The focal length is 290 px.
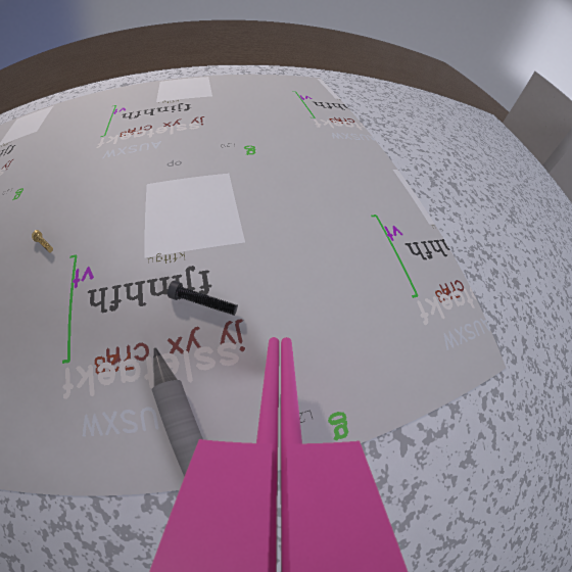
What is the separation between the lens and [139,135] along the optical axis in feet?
0.675

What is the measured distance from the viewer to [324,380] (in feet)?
0.441

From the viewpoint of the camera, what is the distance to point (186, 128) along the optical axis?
0.712 ft

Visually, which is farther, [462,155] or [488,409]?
[462,155]

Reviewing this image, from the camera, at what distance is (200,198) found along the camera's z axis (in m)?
0.178

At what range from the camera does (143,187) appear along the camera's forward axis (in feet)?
0.578

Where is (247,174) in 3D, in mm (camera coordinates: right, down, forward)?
(-27, -79, 196)

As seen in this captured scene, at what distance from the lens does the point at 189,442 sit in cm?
9.9

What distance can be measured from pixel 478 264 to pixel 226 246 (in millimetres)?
187

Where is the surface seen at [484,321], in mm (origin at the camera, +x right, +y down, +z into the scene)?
(136, 24, 168)

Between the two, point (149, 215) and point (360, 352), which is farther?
point (149, 215)

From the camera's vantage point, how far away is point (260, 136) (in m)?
0.223

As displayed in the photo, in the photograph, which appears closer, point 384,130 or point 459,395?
point 459,395

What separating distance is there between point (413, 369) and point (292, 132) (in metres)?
0.211

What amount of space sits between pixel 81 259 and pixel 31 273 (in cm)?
3.8

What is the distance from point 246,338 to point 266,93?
10.56 inches

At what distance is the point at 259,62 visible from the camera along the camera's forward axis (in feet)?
5.987
